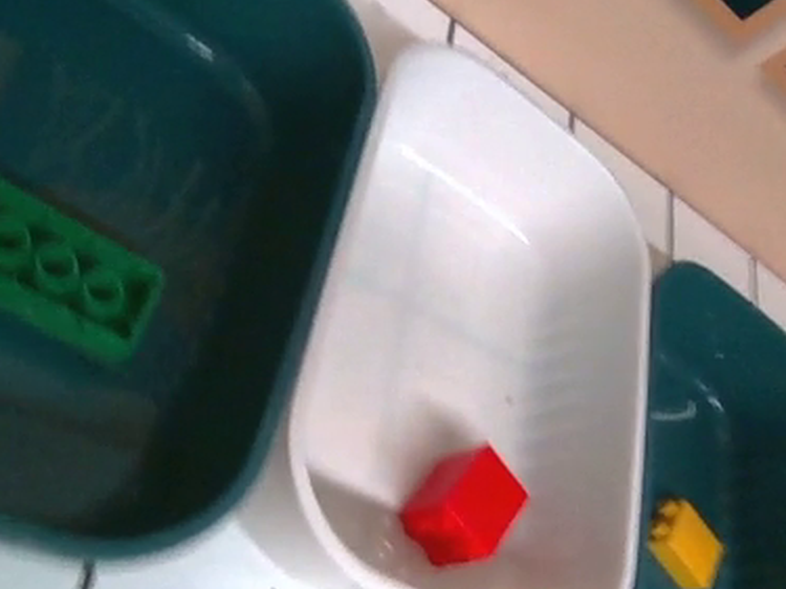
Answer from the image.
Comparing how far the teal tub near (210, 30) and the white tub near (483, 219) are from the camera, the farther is the white tub.
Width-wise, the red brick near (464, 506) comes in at 49 millimetres.
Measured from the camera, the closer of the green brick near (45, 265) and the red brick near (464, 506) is the green brick.
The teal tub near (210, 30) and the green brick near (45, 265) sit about 136 millimetres from each other.
